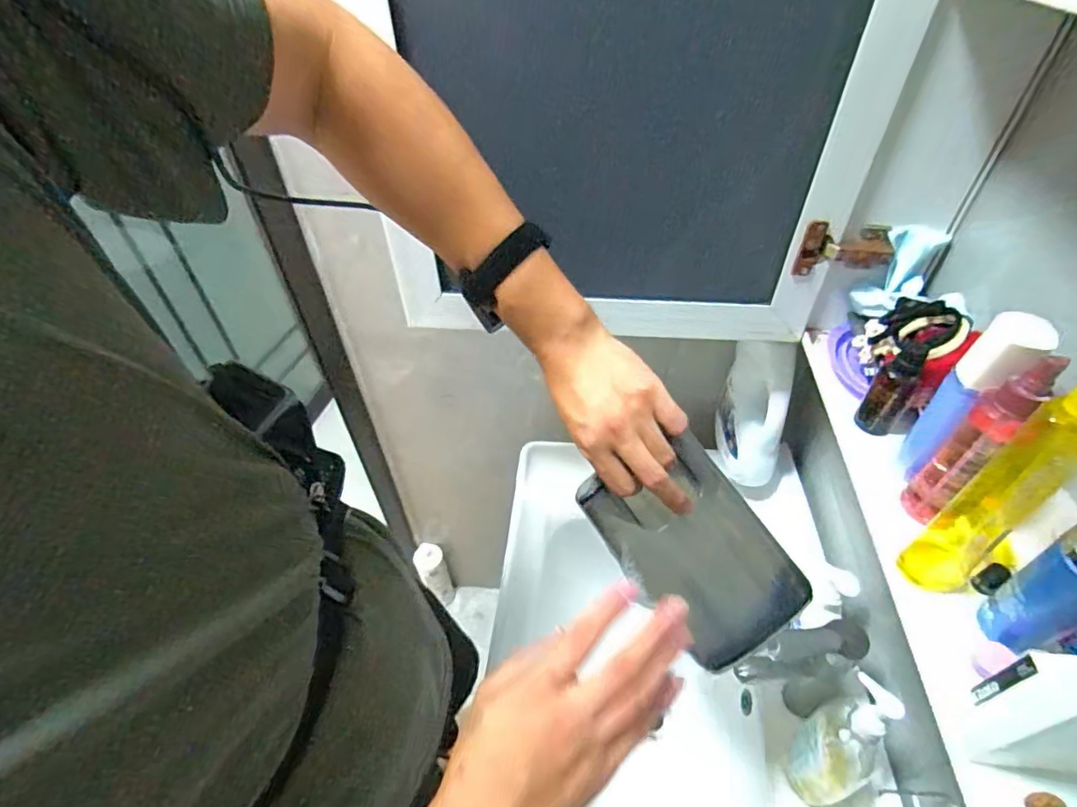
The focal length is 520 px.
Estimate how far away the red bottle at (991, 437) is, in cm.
40.1
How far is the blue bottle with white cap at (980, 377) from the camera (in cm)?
42.4
